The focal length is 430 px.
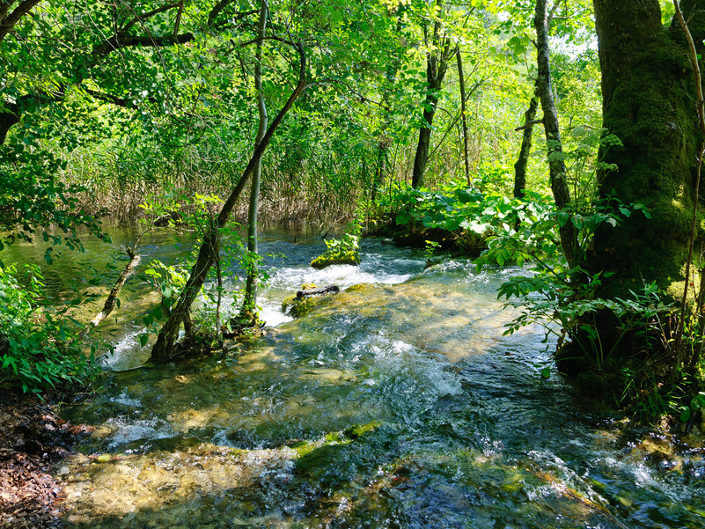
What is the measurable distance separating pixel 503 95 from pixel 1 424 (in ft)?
37.5

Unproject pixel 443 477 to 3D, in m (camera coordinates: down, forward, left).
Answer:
(1.27, 2.58, -0.54)

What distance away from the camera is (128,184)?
16.9 metres

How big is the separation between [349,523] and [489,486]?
0.86 m

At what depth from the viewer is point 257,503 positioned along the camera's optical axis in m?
2.32

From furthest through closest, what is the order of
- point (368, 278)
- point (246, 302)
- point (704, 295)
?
point (368, 278), point (246, 302), point (704, 295)

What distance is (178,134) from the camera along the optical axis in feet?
18.2

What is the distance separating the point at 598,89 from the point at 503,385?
589 inches

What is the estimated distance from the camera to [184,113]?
4500 millimetres

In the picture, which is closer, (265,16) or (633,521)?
(633,521)

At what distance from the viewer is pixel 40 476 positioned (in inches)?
92.8

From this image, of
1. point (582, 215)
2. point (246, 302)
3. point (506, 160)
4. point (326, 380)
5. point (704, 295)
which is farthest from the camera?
point (506, 160)

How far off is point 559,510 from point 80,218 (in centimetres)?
464

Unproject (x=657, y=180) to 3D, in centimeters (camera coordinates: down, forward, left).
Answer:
(-65, 339, -236)

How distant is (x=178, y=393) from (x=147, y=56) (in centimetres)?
613

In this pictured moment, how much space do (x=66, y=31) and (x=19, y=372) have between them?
4211 millimetres

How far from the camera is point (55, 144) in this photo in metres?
14.8

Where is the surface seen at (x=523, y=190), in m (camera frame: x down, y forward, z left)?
(-0.59, 3.51, -1.37)

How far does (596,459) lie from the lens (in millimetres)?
2720

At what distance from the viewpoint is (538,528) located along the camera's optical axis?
216 cm

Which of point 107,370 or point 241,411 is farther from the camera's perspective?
point 107,370

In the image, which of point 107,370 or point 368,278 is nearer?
point 107,370

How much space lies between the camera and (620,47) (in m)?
3.67
